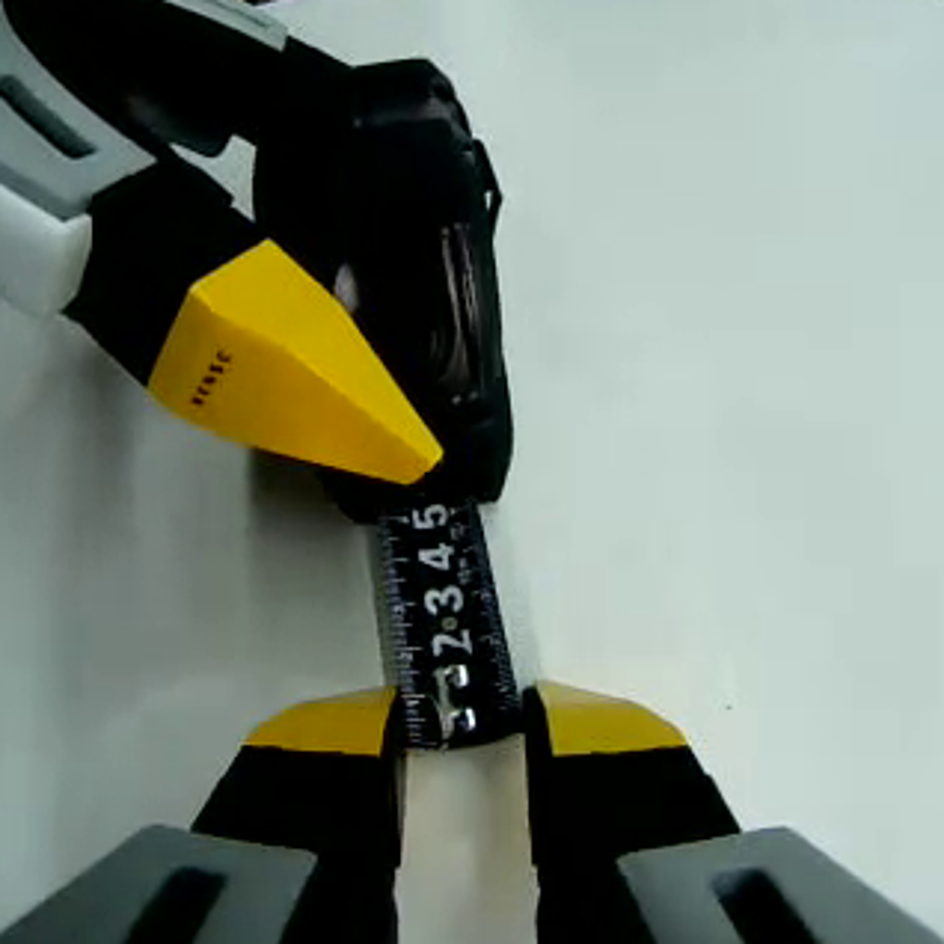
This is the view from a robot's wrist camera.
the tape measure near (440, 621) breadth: 0.025 m
